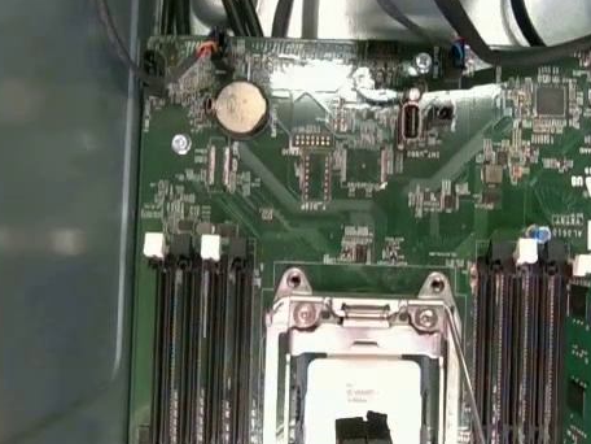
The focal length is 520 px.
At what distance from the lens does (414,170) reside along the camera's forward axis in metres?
0.201

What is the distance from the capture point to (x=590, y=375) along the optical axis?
0.170 metres

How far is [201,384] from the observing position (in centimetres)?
20.2

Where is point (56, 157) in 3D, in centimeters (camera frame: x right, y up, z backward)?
(-6.9, 1.8, -15.3)

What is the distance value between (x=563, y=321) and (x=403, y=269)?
63mm

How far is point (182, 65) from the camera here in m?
0.191

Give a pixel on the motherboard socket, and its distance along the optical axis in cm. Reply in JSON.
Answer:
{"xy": [287, 318], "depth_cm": 19.8}

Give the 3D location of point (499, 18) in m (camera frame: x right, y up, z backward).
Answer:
(0.087, 0.087, -0.214)

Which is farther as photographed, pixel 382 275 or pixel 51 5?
pixel 382 275

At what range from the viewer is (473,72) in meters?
0.201

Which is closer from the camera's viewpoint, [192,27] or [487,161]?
[487,161]

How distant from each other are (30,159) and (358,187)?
11.3 centimetres

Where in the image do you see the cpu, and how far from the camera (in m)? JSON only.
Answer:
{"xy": [362, 391], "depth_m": 0.190}

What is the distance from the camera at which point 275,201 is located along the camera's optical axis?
0.204 m

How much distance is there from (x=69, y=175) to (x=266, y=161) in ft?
0.239

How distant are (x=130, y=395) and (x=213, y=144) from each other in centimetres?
10.3

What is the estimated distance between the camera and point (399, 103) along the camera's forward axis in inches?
7.94

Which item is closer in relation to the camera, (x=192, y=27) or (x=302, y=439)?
(x=302, y=439)

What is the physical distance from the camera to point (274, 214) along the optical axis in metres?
0.204
